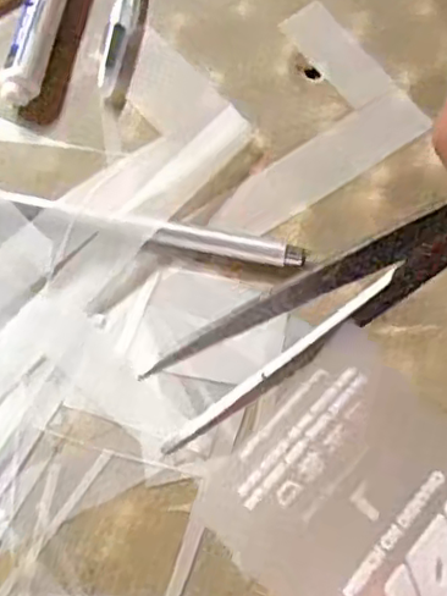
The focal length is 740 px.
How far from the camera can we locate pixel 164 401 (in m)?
0.236

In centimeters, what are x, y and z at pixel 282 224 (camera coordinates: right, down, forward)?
(2.1, -2.6, 25.7)

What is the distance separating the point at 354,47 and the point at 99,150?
4.26 inches

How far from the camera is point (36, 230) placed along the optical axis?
24.8 cm

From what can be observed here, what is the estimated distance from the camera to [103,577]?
0.717ft

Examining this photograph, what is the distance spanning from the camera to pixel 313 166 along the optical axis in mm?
264

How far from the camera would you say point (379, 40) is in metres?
0.283

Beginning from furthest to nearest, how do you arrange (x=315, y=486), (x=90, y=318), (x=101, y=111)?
1. (x=101, y=111)
2. (x=90, y=318)
3. (x=315, y=486)

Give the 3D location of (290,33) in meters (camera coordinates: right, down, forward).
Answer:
(0.026, -0.104, 0.283)

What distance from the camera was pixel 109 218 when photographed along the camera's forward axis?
0.250 metres

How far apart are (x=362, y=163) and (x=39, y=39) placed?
0.128 meters

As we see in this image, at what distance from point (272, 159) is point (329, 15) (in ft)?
0.232

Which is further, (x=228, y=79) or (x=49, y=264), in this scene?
(x=228, y=79)

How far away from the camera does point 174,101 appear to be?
272 mm

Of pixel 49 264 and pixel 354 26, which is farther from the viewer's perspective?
pixel 354 26

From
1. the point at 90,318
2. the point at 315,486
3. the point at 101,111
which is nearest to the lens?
the point at 315,486

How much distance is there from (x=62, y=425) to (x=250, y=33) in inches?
6.51

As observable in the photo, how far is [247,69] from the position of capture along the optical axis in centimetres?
27.8

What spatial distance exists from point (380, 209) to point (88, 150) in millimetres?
108

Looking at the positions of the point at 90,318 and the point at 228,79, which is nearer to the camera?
the point at 90,318

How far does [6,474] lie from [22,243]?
74 mm

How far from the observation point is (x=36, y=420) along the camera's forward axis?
0.763 feet

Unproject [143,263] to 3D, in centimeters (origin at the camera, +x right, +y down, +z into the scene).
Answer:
(-2.7, -1.2, 24.8)
